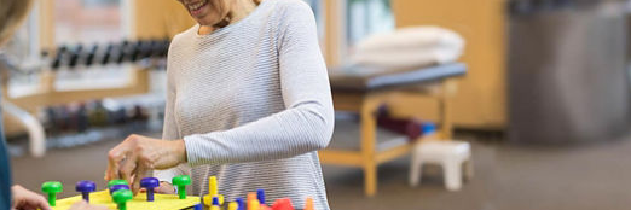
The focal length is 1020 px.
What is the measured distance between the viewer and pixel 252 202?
3.91ft

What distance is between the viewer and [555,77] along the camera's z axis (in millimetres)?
5217

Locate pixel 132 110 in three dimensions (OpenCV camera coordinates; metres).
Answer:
(-1.15, 0.03, 6.40)

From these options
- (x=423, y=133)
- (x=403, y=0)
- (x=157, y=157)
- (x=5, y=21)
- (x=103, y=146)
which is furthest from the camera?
(x=423, y=133)

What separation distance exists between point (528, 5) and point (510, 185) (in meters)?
1.82

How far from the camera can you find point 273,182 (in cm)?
153

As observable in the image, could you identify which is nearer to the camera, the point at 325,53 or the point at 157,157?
the point at 157,157

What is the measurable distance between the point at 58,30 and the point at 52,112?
0.95 metres

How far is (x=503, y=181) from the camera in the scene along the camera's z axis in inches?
147

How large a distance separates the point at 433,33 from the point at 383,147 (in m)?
0.57

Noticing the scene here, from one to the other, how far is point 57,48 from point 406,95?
231 cm

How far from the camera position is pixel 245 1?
1525mm

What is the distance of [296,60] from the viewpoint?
144cm

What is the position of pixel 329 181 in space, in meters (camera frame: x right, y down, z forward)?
(0.03, 0.19, 2.47)

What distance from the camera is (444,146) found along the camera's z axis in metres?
3.86

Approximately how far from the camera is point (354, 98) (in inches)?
163

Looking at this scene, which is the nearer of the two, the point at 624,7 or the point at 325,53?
the point at 325,53

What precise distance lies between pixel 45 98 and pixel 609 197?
13.7 ft

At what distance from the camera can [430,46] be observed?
3922mm

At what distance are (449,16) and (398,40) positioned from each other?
12.9 inches

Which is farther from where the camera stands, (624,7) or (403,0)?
(624,7)

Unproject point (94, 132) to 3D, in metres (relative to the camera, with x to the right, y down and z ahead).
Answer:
(-1.26, 0.15, 5.80)

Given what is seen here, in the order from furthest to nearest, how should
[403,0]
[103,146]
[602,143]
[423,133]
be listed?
[602,143] → [423,133] → [403,0] → [103,146]
